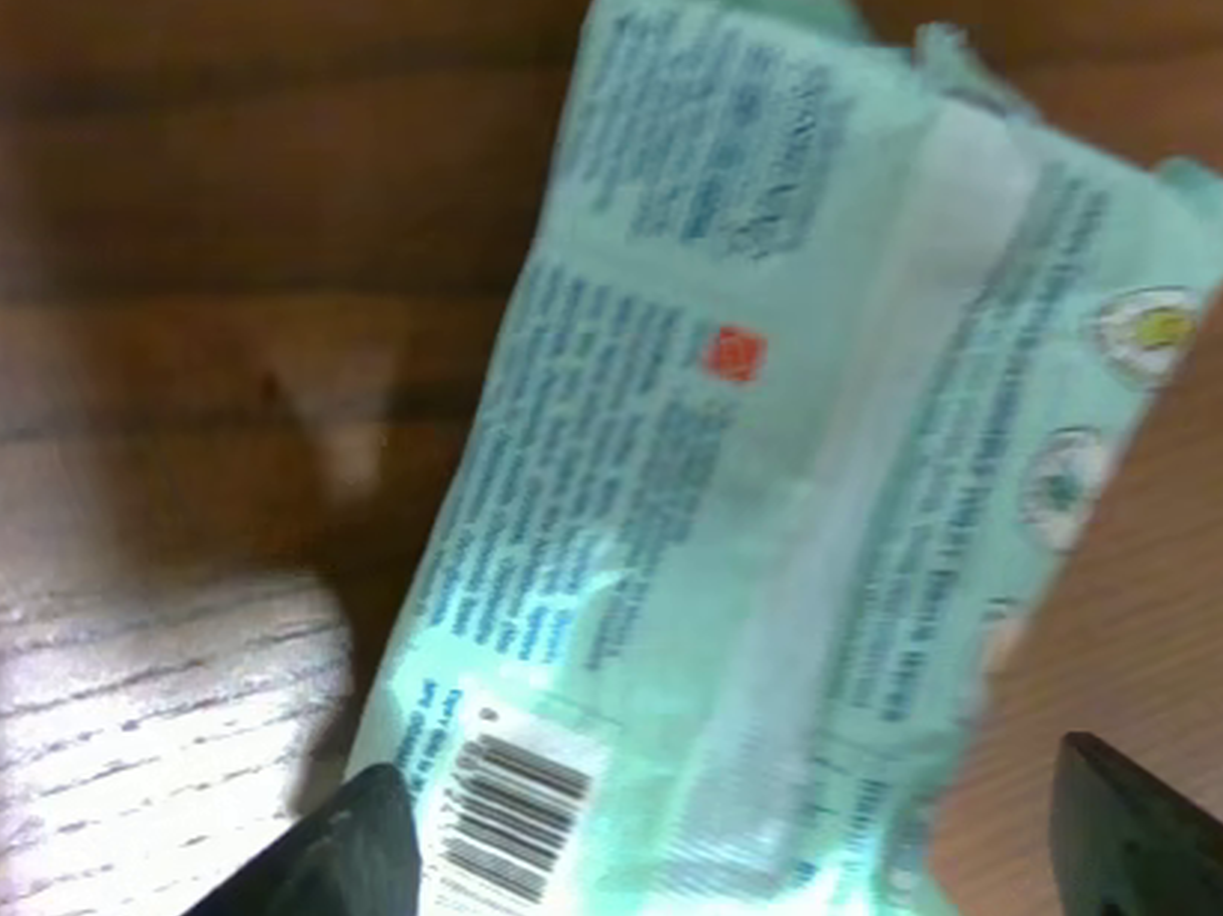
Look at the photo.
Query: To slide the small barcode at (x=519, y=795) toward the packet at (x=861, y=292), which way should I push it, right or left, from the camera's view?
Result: Right
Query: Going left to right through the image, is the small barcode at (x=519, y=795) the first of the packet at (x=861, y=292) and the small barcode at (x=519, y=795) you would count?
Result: Yes
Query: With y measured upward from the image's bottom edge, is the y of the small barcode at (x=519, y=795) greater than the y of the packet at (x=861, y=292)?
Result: No
